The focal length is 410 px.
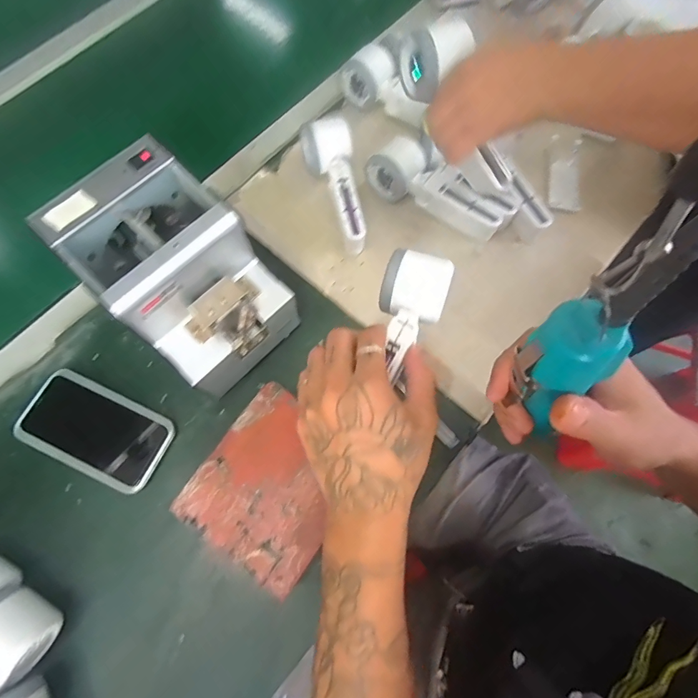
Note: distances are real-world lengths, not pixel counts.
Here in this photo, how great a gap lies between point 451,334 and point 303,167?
0.285 m

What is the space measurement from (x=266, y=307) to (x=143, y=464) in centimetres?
20.3

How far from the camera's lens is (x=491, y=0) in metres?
0.603

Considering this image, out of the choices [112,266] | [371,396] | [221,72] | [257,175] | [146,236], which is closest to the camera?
[371,396]

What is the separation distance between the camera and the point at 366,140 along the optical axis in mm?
519

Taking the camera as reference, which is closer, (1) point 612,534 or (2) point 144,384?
(2) point 144,384

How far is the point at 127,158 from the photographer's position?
1.133ft

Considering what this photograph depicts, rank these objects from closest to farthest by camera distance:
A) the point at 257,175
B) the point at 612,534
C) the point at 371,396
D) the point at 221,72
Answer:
the point at 371,396 < the point at 257,175 < the point at 221,72 < the point at 612,534

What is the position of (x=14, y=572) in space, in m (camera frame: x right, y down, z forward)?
(-0.306, 0.205, 0.371)

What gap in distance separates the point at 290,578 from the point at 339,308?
0.898ft

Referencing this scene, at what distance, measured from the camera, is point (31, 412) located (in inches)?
16.26

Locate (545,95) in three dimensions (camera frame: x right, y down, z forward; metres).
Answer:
(0.157, -0.202, 0.324)

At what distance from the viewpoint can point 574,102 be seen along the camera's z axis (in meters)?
0.318

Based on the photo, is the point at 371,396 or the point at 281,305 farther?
the point at 281,305

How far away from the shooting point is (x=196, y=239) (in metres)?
0.331

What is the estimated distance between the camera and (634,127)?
305 millimetres

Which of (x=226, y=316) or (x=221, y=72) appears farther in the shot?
(x=221, y=72)

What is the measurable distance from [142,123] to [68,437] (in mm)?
515

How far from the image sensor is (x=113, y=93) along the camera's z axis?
618 mm

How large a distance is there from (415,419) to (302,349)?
0.208 meters

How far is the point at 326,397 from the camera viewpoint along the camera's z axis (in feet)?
0.898

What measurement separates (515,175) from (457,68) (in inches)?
6.35

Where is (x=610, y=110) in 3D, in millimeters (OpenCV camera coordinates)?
(197, -180, 305)
